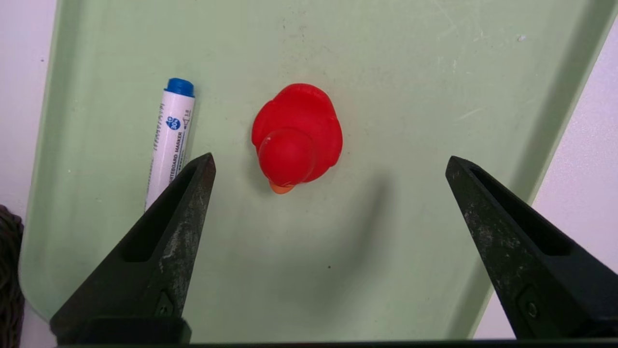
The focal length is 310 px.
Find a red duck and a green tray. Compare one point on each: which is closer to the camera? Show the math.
Red duck: pixel (296, 138), depth ≈ 13.9 cm
Green tray: pixel (386, 270), depth ≈ 18.0 cm
Compare the depths: 13.9 < 18.0
Answer: red duck
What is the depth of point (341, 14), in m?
0.162
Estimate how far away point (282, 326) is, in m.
0.191
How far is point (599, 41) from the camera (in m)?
0.151
